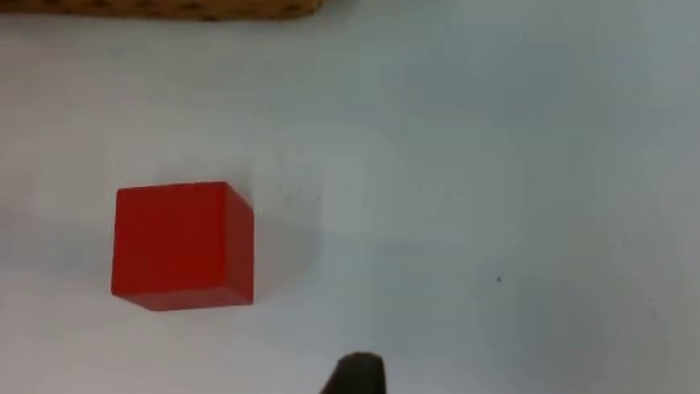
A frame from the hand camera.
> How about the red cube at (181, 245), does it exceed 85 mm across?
no
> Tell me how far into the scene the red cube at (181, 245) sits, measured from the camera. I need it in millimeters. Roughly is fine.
352
